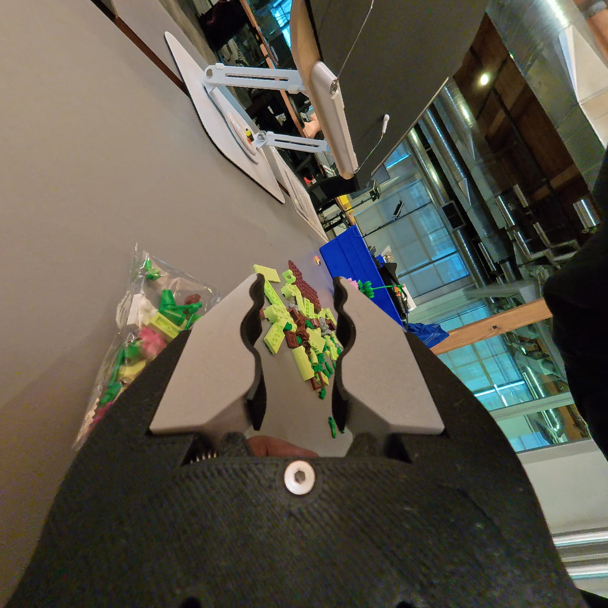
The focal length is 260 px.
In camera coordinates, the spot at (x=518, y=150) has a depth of 371.7 cm.
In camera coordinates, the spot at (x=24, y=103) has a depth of 11.3 cm.
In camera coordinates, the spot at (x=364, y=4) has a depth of 23.3 cm.
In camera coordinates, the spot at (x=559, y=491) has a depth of 233.3 cm.
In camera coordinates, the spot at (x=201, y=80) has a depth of 34.1 cm.
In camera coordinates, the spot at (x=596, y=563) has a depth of 201.3 cm.
